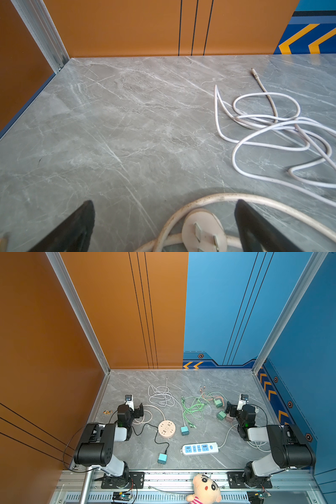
lateral correction for the pale pink three-pin plug seen at [204, 233]: Right
remaining gripper advance to the pale pink three-pin plug seen at [204, 233]: 6mm
the pale pink three-pin plug seen at [204, 233] height off gripper centerline, wrist view: Down by 38mm
